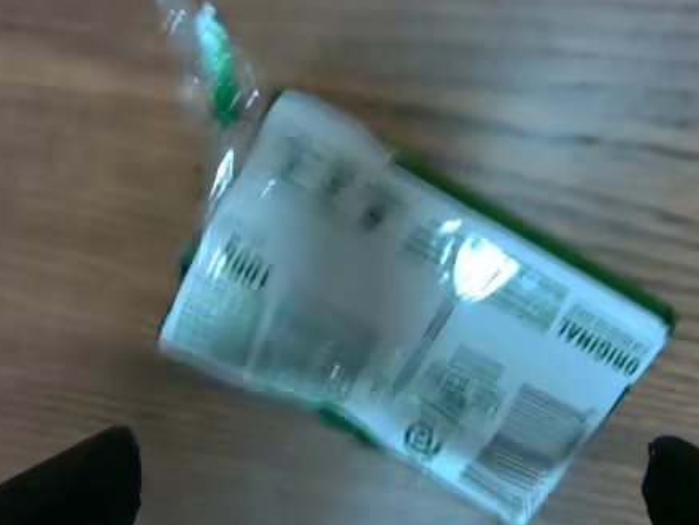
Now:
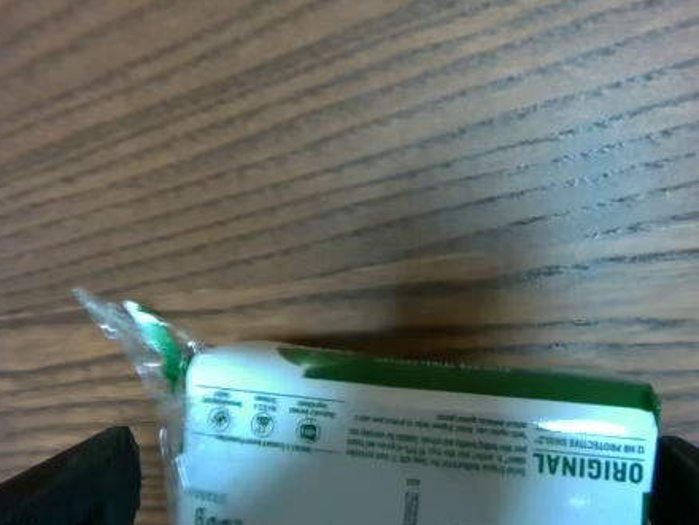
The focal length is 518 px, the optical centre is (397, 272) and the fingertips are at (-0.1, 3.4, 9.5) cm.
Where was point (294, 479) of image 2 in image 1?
[341, 251]
